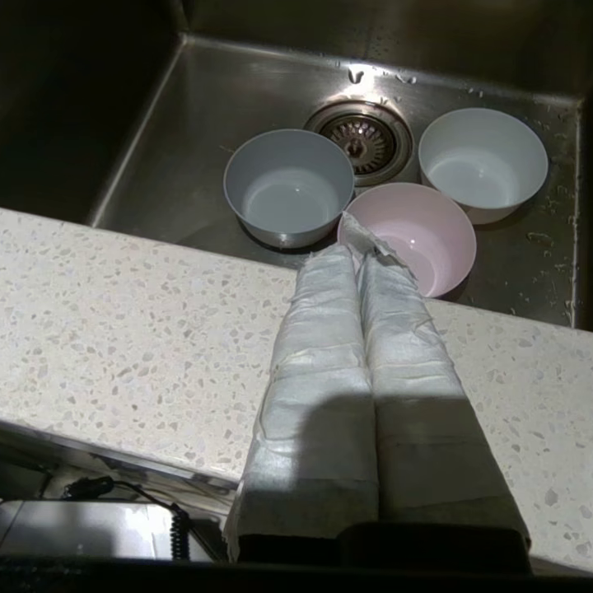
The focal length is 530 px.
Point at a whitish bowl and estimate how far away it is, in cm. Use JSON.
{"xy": [483, 163], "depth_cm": 53.4}
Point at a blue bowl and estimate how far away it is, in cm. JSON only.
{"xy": [287, 188], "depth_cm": 52.9}
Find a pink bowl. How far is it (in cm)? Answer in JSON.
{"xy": [417, 237], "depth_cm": 48.7}
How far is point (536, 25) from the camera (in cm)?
50.9
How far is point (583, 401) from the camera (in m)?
0.216
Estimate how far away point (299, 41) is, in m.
0.591
